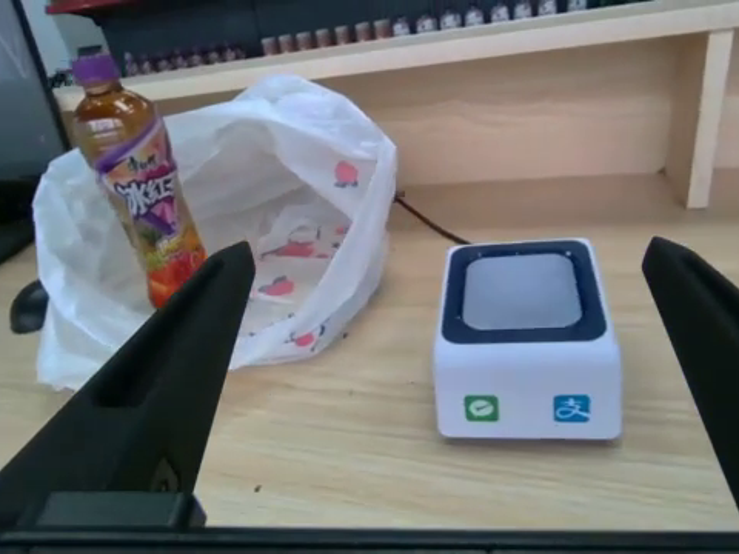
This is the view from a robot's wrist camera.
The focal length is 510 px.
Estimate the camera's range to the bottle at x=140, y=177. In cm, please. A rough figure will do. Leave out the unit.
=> 41
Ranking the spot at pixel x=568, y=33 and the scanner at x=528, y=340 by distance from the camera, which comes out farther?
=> spot at pixel x=568, y=33
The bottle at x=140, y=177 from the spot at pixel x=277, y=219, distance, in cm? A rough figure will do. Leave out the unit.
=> 21
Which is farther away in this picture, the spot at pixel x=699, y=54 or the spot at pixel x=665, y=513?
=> spot at pixel x=699, y=54
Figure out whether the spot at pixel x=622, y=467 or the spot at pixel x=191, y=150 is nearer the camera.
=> spot at pixel x=622, y=467
